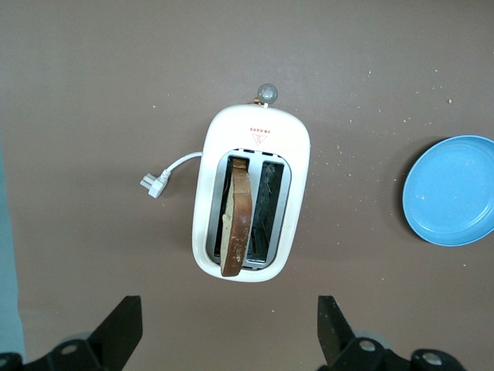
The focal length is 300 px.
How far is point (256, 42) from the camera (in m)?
0.470
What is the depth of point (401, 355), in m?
0.612
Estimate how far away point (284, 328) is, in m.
0.588
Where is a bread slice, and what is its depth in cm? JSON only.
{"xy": [237, 216], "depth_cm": 28.8}
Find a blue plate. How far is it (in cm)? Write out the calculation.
Position in the image: (448, 191)
Opposite edges: (448, 139), (448, 246)
Apparent size = 246 - 139 = 107 px
Real size ≈ 19.2 cm
Depth = focal length * real size / apparent size = 300 * 19.2 / 107 = 53.8 cm
